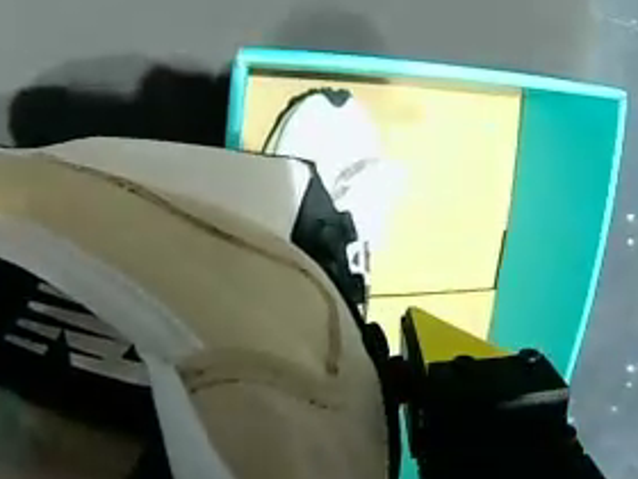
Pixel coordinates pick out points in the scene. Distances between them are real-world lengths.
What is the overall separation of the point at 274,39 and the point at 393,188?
17.2 centimetres

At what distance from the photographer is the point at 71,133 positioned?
385mm

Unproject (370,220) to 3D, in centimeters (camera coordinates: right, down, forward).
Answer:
(4.1, -1.5, 38.7)

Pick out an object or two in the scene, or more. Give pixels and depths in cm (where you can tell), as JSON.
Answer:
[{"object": "open shoebox", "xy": [559, 215], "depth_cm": 39.9}, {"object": "shoe", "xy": [37, 274]}]

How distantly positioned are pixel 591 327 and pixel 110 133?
609 millimetres

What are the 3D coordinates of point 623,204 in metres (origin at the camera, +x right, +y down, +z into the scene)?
(0.375, -0.028, 0.516)

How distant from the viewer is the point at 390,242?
1.514 ft

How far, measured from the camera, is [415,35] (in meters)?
0.407

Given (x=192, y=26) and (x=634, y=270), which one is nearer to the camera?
(x=192, y=26)

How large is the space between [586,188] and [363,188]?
0.190m

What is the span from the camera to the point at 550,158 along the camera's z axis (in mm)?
406

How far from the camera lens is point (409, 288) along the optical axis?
18.94 inches

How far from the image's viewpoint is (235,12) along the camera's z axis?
375mm

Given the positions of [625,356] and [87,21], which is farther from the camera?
[625,356]

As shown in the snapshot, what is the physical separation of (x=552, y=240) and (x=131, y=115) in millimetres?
394

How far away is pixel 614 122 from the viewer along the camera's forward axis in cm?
32.3

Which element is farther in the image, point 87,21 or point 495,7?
point 495,7

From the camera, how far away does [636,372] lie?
63.0cm
